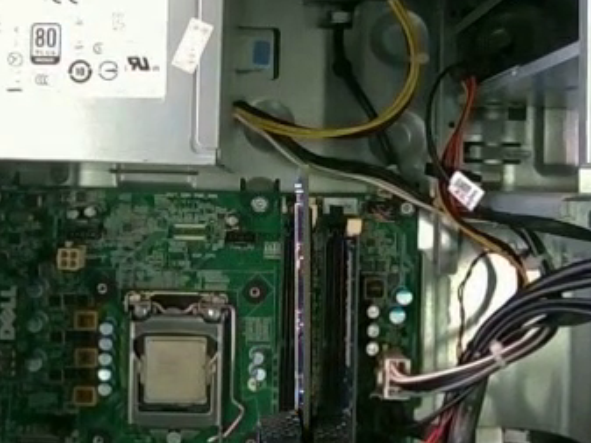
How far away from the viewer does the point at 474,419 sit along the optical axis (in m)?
0.295

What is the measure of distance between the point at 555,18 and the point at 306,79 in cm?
14.2

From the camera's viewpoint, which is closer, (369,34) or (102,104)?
(102,104)

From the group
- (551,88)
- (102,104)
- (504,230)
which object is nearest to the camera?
(102,104)

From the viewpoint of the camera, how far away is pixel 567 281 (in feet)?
0.925

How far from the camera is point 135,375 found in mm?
337

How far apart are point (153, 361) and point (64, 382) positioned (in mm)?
47

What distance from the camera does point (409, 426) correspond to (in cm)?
32.5

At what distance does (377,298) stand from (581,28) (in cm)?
17.3

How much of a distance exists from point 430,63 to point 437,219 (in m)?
0.078

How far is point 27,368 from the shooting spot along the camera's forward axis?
1.092 ft

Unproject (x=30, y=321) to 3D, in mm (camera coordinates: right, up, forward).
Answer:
(-127, -48, 331)

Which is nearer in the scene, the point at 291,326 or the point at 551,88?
the point at 551,88

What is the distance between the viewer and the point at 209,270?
343 millimetres

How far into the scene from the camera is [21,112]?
19.7 cm

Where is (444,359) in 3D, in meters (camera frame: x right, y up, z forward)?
(0.074, -0.069, 0.357)

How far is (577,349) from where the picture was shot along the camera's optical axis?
0.373 m

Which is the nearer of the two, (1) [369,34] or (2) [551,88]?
(2) [551,88]

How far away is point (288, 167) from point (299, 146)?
17 millimetres

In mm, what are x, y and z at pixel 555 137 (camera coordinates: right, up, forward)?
(131, 43, 356)

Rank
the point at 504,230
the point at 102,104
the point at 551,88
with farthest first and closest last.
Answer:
the point at 504,230
the point at 551,88
the point at 102,104

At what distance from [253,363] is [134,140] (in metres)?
0.174

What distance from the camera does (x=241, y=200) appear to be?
1.126ft
